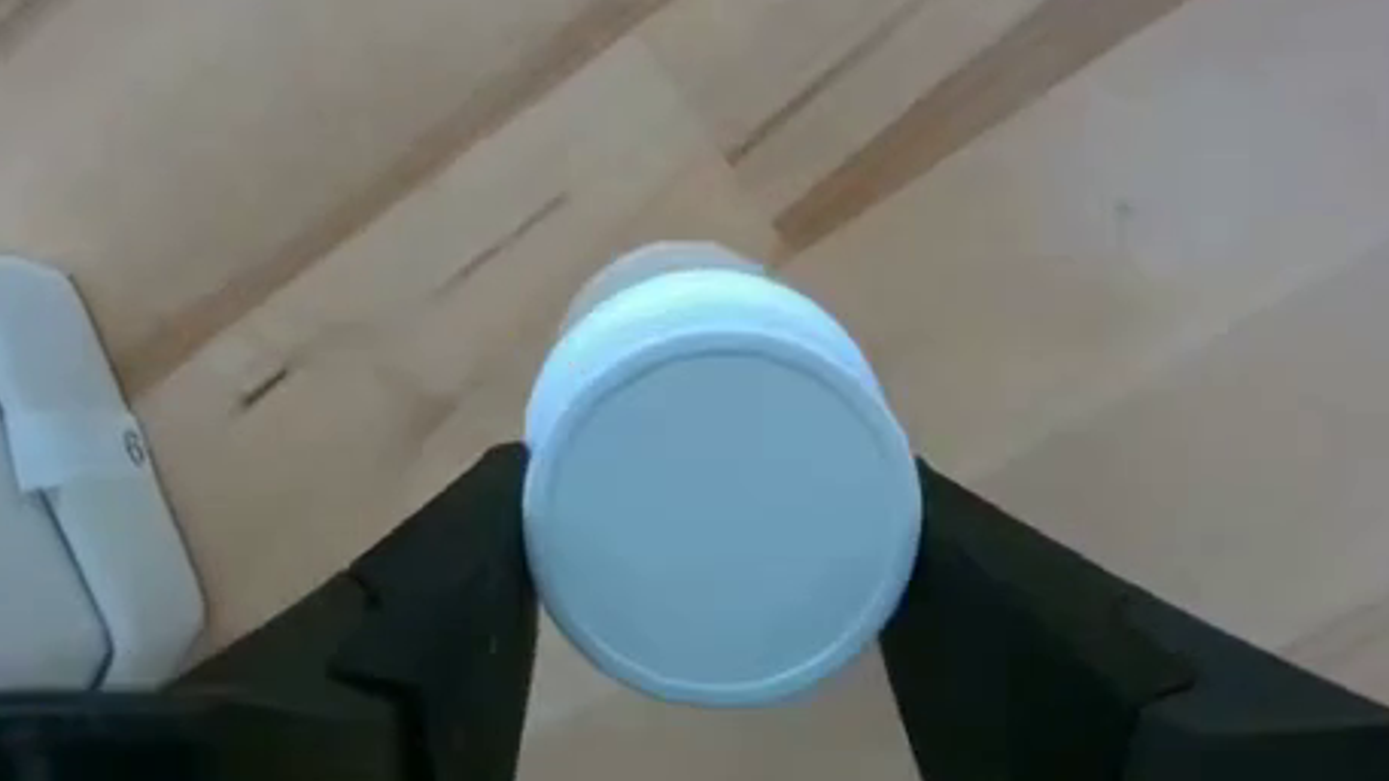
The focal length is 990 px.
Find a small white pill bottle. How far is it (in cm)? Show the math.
Location: (724, 493)
Endpoints: (527, 474), (916, 474)
Apparent size = 916 - 527 = 389 px
Physical size ≈ 3.4 cm
Distance = focal length × physical size / apparent size = 990 × 3.4 / 389 = 8.7 cm
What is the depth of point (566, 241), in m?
0.16
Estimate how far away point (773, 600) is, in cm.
8.8
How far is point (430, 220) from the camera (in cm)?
16.4
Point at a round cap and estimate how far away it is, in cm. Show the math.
Location: (557, 524)
Endpoints: (527, 474), (916, 474)
Apparent size = 916 - 527 = 389 px
Physical size ≈ 3.4 cm
Distance = focal length × physical size / apparent size = 990 × 3.4 / 389 = 8.7 cm
